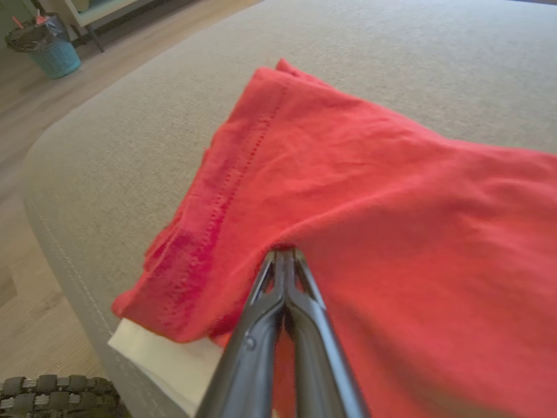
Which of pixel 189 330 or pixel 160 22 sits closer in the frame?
pixel 189 330

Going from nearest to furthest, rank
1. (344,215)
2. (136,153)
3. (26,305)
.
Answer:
(344,215)
(136,153)
(26,305)

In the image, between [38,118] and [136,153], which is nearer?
[136,153]

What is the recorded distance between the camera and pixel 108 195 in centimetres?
21.5

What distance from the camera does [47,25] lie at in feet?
4.347

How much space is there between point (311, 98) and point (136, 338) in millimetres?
138

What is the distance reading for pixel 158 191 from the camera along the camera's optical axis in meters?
0.197

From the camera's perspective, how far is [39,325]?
23.36 inches

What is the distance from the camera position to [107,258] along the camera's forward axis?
0.610 feet

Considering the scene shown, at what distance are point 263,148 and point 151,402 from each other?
0.136m

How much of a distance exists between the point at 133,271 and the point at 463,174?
17.9cm

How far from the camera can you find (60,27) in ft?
4.599

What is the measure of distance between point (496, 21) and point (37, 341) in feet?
2.849

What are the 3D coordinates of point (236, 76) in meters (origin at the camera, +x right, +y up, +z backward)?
(-0.037, 0.114, -0.257)

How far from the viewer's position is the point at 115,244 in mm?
189

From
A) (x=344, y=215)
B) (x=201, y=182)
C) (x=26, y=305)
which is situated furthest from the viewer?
(x=26, y=305)

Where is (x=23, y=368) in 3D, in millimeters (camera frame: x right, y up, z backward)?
(-518, -323, -536)

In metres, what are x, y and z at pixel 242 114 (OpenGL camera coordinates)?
(-0.018, 0.046, -0.145)

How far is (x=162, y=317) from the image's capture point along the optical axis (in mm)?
112

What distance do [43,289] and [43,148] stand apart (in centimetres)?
54.8

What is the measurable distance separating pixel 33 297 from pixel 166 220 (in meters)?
0.735

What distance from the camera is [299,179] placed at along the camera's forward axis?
0.126 metres

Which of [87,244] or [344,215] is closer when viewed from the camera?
[344,215]
